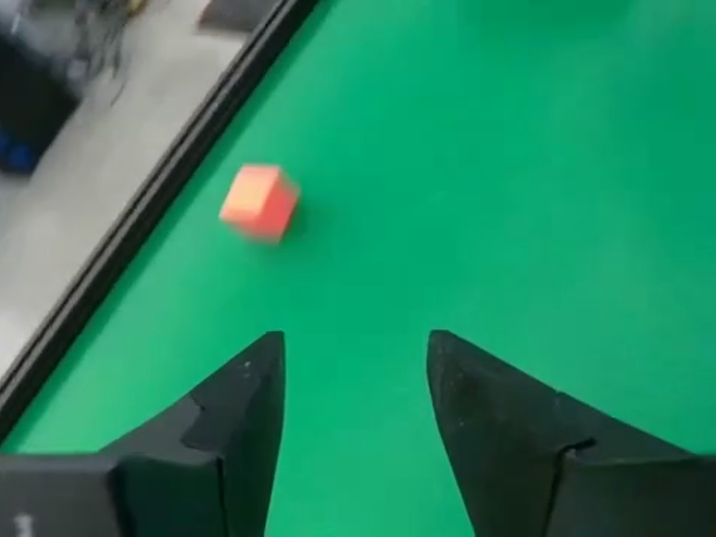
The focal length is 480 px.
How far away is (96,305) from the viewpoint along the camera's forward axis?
0.333m

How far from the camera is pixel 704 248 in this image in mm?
222

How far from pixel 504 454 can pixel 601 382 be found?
16.3 centimetres

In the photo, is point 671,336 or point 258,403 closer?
point 258,403

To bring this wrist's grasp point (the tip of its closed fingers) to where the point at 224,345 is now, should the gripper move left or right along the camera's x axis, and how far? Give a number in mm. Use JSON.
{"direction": "left", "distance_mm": 82}

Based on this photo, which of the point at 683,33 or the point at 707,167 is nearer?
the point at 707,167

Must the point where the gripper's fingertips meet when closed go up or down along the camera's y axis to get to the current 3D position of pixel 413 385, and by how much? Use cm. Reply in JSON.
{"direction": "down", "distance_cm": 3.8}

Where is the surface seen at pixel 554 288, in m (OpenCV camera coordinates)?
(0.092, 0.010, 0.237)

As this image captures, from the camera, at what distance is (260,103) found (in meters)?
0.361

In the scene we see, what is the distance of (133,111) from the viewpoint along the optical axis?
6.320 feet

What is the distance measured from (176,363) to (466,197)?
0.200 meters

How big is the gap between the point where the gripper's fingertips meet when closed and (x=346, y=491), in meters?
0.148

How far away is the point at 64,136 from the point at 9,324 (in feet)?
2.886

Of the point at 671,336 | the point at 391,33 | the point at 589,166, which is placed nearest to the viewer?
the point at 671,336

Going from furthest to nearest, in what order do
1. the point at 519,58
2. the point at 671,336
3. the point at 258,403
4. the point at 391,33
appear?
the point at 391,33, the point at 519,58, the point at 671,336, the point at 258,403

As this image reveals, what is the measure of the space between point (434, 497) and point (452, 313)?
0.086 m

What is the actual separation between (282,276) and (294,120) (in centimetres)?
12.2

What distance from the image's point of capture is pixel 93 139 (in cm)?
195.3

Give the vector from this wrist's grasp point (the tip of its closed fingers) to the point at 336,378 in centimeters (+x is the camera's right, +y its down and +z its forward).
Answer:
(-1.3, 3.8, 14.6)

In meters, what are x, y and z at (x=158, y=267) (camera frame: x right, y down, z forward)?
(-0.142, -0.001, 0.332)

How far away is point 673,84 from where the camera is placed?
25.7cm

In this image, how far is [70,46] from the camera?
7.212ft

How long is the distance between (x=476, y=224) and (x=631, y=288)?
7.8 cm

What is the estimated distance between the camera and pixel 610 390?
21.2cm

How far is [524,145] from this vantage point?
27.2cm

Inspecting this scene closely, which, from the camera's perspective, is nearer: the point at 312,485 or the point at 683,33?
the point at 312,485

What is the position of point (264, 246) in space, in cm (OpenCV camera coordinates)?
(-6.0, -1.4, 30.8)
